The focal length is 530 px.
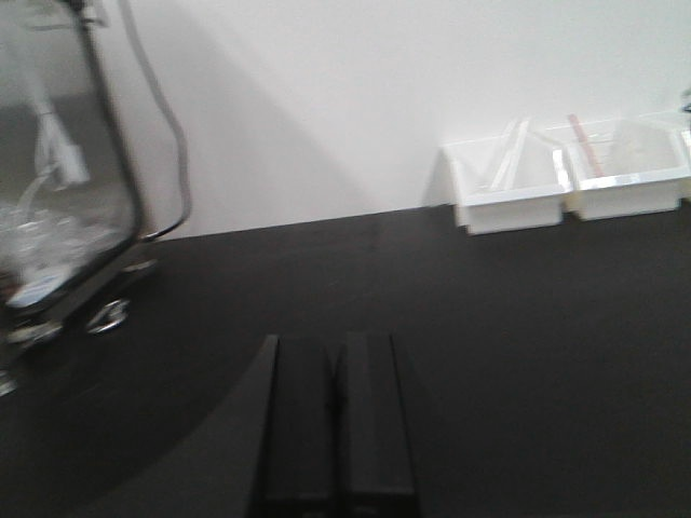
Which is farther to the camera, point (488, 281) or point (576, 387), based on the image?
point (488, 281)

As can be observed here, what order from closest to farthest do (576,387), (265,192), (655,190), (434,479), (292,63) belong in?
(434,479)
(576,387)
(655,190)
(292,63)
(265,192)

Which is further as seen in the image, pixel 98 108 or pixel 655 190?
pixel 98 108

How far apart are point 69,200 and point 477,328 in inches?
23.83

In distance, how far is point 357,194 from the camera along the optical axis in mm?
1021

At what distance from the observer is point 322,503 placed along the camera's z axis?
0.074 m

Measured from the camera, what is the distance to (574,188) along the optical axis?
30.11 inches

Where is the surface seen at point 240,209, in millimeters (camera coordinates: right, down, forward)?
(-185, -48, 1053)

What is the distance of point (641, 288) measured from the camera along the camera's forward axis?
56.0 centimetres

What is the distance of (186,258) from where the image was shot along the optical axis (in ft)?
3.107

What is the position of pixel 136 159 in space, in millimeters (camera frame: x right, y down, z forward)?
(-380, -145, 1033)

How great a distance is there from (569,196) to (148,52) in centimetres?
75.8

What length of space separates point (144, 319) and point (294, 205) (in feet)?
1.350

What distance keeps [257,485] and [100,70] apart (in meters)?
0.917

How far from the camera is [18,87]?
704 millimetres

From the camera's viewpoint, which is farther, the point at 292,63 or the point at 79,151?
the point at 292,63

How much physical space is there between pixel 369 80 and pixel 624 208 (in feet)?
1.519

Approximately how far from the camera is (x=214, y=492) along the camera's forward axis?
0.222ft

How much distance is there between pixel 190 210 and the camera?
41.92 inches

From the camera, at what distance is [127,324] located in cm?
70.3

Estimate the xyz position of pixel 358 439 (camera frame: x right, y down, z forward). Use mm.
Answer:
(4, 32, 83)

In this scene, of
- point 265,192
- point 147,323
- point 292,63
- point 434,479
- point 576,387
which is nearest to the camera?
point 434,479

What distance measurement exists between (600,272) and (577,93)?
44.9 centimetres
